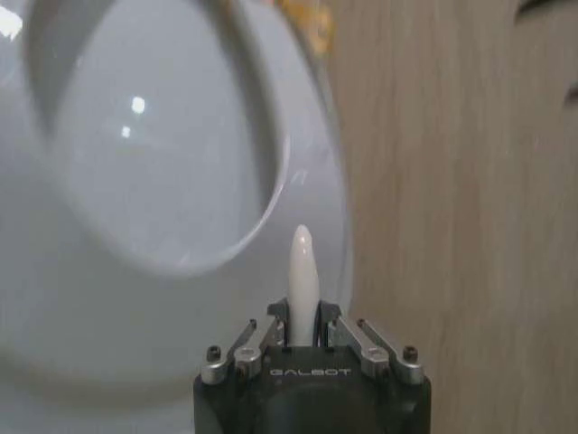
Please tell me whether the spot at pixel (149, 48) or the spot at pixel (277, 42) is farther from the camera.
spot at pixel (277, 42)
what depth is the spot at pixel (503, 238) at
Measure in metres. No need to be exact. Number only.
0.49
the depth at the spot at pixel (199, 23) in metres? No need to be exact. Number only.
0.35
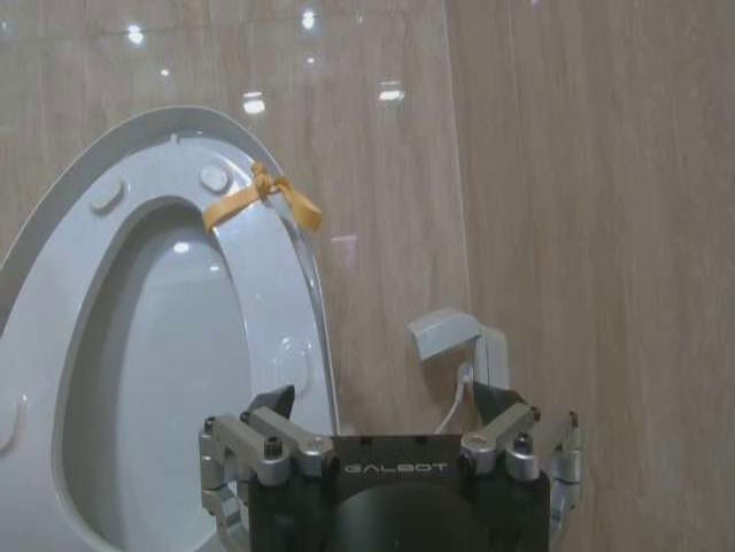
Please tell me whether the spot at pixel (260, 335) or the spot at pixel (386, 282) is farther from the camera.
spot at pixel (386, 282)
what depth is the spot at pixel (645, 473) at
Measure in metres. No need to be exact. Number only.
0.40
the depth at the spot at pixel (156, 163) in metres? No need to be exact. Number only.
0.46
